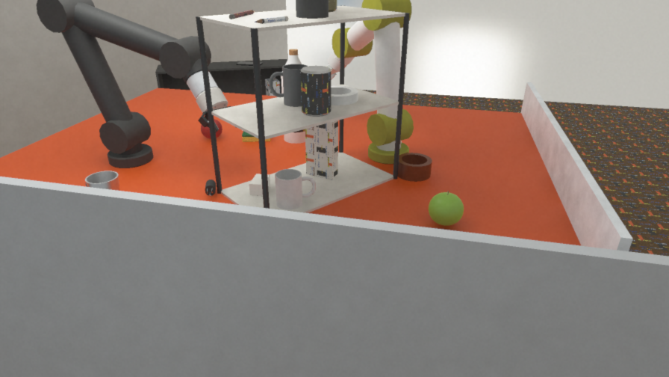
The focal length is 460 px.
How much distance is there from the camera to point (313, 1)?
40.28 inches

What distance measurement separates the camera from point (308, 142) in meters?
1.312

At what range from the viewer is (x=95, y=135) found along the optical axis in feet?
5.482

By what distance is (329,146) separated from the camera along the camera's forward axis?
1.284 metres

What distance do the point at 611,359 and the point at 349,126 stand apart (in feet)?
4.249

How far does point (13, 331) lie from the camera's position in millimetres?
862

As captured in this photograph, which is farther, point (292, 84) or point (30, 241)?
point (292, 84)

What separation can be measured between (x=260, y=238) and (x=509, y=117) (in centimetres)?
153.0

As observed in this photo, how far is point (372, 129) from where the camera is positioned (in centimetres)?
144.8

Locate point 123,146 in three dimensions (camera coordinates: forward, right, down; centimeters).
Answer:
(137.9, -63.5, -12.5)

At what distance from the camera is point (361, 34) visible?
1.463 meters

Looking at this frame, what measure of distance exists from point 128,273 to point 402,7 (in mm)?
1018

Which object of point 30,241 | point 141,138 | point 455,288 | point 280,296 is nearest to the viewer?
point 455,288

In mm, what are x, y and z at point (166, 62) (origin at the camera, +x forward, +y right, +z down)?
(1285, -472, -353)

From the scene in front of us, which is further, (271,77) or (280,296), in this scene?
(271,77)

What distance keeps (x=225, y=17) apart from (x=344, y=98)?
35.5 cm

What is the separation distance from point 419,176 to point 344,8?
1.678 feet

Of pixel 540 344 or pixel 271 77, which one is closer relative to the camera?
pixel 540 344

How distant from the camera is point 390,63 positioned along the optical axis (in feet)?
4.445

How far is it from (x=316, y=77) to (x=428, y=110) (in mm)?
991

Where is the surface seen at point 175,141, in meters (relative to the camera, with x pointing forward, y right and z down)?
(1.621, -0.564, -0.168)

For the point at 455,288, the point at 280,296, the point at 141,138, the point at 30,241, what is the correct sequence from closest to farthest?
the point at 455,288, the point at 280,296, the point at 30,241, the point at 141,138

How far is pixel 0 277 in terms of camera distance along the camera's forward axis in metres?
0.799
